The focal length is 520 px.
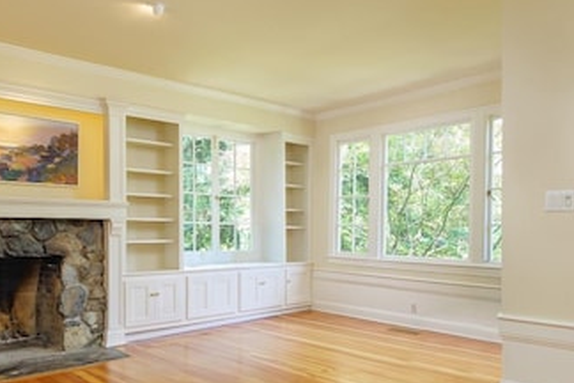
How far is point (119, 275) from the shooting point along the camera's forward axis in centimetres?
523

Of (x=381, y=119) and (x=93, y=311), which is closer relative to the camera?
(x=93, y=311)

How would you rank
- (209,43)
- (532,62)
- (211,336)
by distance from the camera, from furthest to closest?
(211,336)
(209,43)
(532,62)

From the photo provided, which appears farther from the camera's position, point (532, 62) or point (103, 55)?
point (103, 55)

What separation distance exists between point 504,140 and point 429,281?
272 cm

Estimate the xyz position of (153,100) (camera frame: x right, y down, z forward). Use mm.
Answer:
(-1419, -977, 5669)

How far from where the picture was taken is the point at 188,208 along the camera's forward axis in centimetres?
632

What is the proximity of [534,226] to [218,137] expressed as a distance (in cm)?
435

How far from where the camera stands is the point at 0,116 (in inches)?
191

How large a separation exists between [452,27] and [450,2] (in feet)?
1.58

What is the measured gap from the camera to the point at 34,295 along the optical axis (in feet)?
17.3

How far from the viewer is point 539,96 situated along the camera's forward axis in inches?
124

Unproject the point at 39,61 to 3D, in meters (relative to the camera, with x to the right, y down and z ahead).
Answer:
(-2.24, -1.19, 4.89)

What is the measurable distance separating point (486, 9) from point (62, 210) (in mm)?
4003

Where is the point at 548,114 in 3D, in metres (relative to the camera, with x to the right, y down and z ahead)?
(1.62, -0.48, 3.10)

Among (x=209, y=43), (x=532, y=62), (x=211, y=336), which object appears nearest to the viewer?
(x=532, y=62)

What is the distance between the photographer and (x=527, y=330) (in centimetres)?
310

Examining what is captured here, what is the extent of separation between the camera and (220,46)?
464 cm

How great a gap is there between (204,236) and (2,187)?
2.32 meters

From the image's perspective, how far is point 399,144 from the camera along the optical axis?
20.5 feet

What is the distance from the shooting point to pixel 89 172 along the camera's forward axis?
17.6 feet

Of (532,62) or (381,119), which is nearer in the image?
(532,62)

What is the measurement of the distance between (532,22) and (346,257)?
4063 mm
